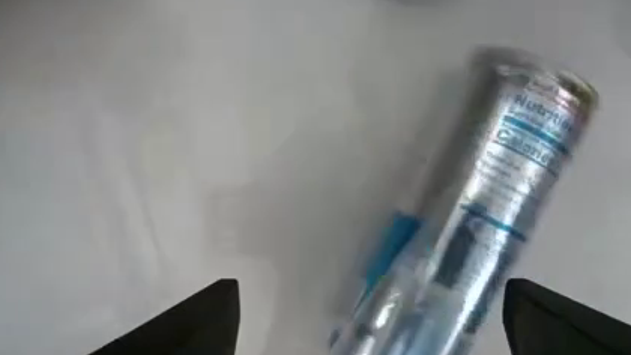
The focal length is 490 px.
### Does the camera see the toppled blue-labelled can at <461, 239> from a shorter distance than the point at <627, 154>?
Yes

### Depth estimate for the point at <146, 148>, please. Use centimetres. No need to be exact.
22

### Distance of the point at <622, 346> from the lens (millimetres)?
69

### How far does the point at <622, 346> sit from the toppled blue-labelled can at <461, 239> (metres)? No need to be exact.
0.10

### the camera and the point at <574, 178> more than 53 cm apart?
No

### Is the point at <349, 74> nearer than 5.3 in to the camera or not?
No

